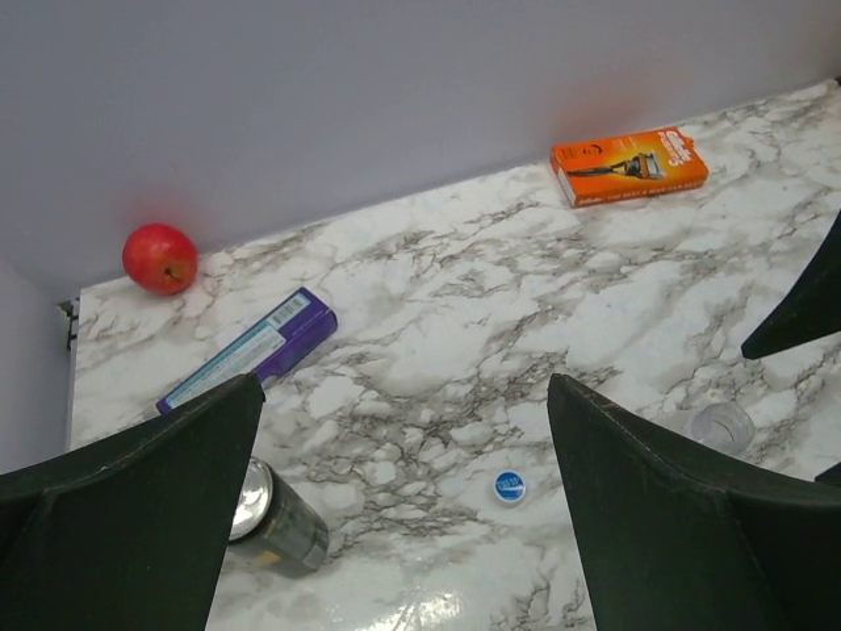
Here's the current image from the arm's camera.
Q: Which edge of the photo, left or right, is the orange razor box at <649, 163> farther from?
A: left
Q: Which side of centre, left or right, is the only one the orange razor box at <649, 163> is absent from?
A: left
